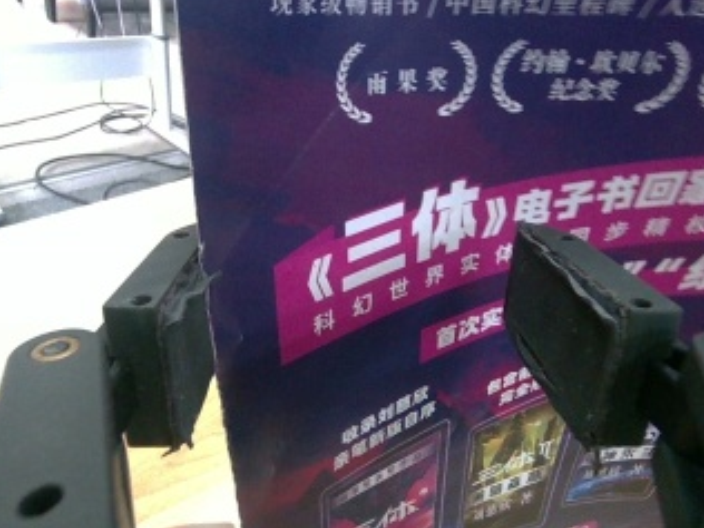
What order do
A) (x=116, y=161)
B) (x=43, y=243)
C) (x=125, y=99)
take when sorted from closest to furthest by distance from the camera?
1. (x=43, y=243)
2. (x=116, y=161)
3. (x=125, y=99)

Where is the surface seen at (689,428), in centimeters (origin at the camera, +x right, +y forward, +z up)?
(4.4, 6.4, -2.2)

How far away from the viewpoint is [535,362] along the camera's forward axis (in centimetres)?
9.6

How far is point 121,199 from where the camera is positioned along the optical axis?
0.441m

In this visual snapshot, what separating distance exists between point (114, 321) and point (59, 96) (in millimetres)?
2415

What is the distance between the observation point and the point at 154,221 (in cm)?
42.2

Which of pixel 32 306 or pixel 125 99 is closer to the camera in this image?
pixel 32 306

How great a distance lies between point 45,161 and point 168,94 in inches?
21.02

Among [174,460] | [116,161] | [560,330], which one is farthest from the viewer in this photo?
[116,161]

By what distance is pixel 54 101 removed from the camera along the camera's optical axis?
6.552 feet

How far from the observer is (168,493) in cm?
23.7

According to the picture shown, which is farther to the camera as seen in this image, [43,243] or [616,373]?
[43,243]

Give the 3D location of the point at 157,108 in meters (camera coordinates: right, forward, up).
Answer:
(-0.832, 2.028, 0.664)

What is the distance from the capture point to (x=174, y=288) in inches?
3.15

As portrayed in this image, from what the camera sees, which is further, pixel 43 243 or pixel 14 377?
pixel 43 243

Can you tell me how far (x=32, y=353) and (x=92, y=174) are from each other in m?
1.776

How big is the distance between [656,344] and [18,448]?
8.2cm

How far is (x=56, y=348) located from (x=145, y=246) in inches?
13.66

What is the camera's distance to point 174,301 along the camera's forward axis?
3.12 inches

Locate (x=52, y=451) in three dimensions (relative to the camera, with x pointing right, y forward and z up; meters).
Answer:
(-0.033, 0.053, -0.021)

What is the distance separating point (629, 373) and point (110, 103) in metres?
2.406

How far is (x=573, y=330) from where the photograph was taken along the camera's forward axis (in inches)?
3.15

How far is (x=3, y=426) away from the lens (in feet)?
0.183
